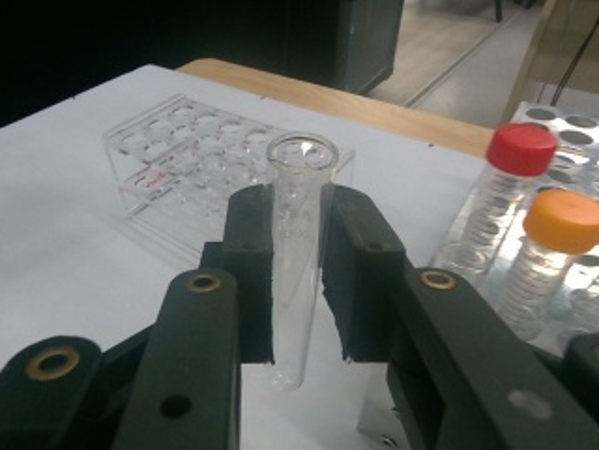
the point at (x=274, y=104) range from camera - 46 centimeters
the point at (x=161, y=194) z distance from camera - 29 centimeters
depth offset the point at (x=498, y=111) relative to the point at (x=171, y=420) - 191 centimeters
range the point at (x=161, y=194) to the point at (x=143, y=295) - 8 centimeters
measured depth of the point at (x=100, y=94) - 48 centimeters
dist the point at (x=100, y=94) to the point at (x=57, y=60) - 51 centimeters
